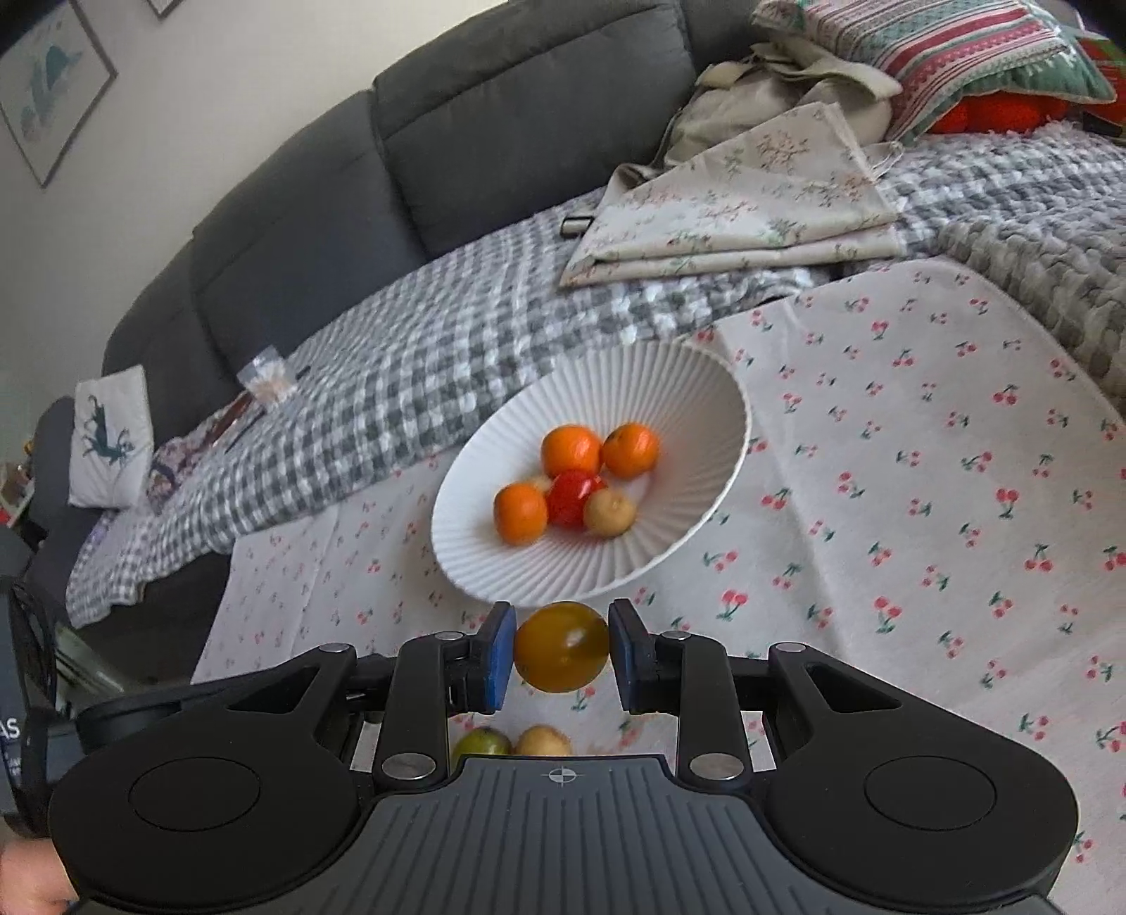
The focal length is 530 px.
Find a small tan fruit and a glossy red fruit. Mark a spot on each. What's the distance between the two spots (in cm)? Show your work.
Small tan fruit: at (607, 516), depth ≈ 28.5 cm
Glossy red fruit: at (572, 487), depth ≈ 31.0 cm
Gap across the image ≈ 2.4 cm
Depth gap = 31.0 − 28.5 = 2.5 cm
Distance = √(gap across the image² + depth gap²) = √(2.4² + 2.5²) = 3.5 cm
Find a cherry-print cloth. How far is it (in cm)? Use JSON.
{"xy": [920, 516], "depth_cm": 21.9}
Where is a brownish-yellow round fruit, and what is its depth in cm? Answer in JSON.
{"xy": [561, 650], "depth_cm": 12.7}
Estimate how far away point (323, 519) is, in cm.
51.4
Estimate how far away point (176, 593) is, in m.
0.662
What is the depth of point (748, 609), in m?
0.240
